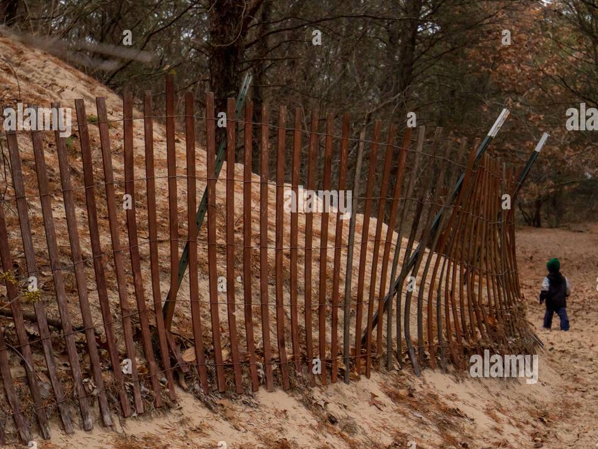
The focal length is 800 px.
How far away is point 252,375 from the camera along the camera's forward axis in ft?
17.4

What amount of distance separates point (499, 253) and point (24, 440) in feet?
18.1

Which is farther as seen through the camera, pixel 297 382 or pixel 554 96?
pixel 554 96

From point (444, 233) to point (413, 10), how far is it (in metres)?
11.9

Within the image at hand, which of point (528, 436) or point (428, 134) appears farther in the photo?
point (428, 134)

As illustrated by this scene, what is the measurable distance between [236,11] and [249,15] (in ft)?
1.10

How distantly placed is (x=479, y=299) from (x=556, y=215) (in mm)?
26316

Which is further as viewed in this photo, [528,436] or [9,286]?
[528,436]

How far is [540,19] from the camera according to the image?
1984 cm

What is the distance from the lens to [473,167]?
285 inches

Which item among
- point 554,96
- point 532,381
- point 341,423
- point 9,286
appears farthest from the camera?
point 554,96

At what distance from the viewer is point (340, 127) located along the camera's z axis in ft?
52.0

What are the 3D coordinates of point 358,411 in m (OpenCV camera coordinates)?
(0.42, 1.33, 5.67)

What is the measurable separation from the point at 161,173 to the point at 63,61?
312 centimetres

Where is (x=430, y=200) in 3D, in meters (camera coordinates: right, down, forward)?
(1.15, -0.21, 6.95)

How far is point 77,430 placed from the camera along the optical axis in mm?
4390

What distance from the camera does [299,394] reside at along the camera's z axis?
5510 millimetres

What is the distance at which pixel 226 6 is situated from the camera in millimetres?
10262

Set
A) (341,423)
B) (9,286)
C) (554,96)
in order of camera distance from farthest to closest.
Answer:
(554,96) → (341,423) → (9,286)

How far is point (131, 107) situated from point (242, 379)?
190 cm

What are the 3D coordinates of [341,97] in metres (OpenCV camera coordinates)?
(0.90, -2.66, 16.78)

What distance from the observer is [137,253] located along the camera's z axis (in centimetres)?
489

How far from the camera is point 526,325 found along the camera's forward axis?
8.78m
